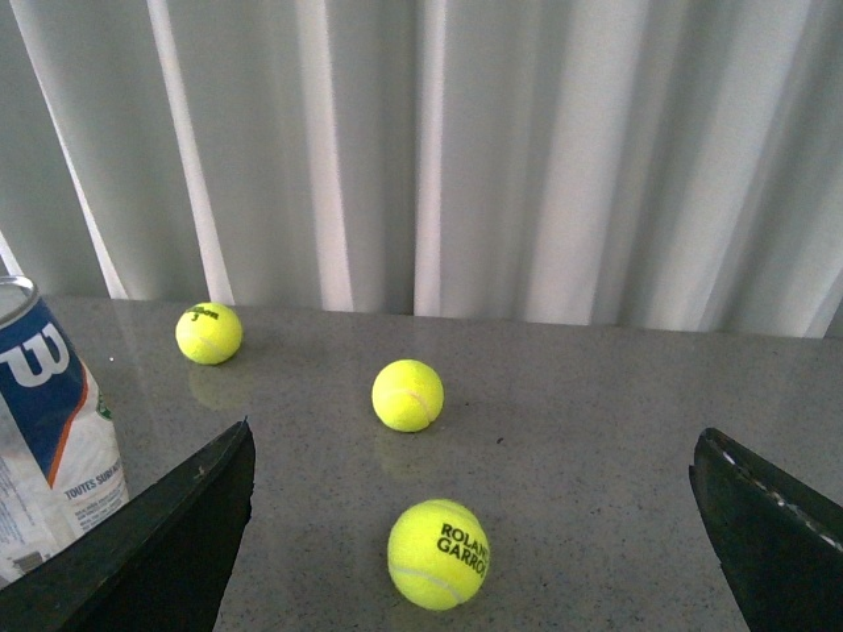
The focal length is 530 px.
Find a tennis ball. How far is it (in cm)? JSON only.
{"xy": [437, 549], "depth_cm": 33.0}
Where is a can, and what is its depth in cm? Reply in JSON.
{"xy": [62, 483], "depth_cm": 26.0}
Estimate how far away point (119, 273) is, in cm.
68.3
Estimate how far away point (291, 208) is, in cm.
67.0
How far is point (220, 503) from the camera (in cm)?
8.5
